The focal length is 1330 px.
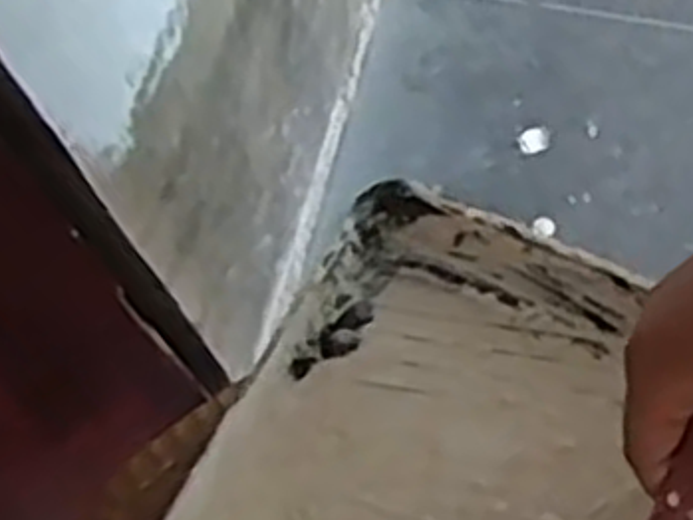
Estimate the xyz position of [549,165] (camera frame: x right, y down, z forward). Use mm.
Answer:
(174, -81, 1130)

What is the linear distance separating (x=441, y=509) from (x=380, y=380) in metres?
0.063

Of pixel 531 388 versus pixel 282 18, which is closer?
pixel 531 388

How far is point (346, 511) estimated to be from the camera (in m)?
0.565

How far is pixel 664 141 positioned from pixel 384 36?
26.8cm

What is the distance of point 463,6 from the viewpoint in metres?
1.198

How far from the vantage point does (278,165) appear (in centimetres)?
104.6

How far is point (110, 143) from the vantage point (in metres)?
0.775

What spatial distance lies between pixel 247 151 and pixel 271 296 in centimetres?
15.9

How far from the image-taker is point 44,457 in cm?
91.6

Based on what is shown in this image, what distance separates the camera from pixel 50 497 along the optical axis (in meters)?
0.959

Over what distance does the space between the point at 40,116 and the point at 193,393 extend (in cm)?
30.4

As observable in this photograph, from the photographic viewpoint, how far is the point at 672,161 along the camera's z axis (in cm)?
111.6

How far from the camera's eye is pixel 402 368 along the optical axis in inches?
23.07

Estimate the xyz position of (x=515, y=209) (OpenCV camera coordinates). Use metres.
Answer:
(0.145, -0.043, 1.128)

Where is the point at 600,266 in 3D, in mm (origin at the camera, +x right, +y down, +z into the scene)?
(112, 3, 579)

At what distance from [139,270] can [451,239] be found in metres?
0.291

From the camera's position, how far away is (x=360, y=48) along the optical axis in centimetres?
119.2

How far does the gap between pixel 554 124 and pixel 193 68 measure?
0.397 m

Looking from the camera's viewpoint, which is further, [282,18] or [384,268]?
[282,18]
